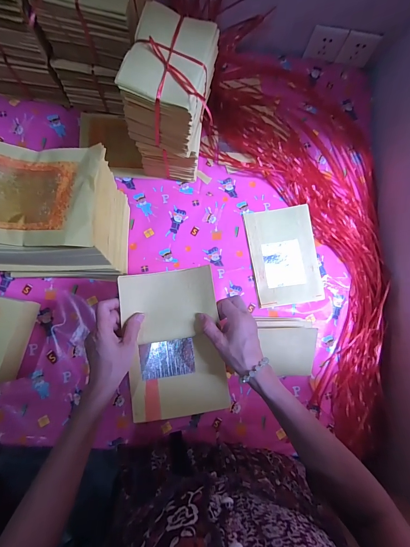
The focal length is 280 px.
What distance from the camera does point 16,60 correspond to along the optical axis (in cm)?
54.8

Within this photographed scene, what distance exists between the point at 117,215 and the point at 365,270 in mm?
567

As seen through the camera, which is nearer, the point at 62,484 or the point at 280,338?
the point at 62,484

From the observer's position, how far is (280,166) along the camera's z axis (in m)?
0.684

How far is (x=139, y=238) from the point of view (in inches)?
25.26

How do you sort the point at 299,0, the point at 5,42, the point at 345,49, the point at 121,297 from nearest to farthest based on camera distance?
1. the point at 121,297
2. the point at 5,42
3. the point at 299,0
4. the point at 345,49

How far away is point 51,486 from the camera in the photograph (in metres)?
0.330

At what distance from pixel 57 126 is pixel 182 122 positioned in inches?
15.12

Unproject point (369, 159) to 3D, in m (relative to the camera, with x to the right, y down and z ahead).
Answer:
(0.415, -0.288, 0.695)

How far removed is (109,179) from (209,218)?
10.07 inches

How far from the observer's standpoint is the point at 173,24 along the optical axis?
0.433 metres

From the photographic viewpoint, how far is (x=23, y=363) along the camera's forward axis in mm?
573

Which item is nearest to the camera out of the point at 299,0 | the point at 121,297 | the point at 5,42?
the point at 121,297

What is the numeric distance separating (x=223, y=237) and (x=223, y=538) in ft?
1.725

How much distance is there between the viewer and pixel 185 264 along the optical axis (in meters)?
0.643

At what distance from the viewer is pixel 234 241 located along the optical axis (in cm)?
66.1

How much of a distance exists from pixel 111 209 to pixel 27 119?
0.379m

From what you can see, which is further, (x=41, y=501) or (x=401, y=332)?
(x=401, y=332)

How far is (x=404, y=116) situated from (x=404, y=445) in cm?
71.9

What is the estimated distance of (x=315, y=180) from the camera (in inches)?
26.88

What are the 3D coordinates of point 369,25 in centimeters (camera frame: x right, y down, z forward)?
(40.1, -60.3, 67.0)

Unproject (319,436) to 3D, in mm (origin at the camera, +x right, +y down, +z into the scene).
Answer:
(151, 214, 362)

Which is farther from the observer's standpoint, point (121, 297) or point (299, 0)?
point (299, 0)
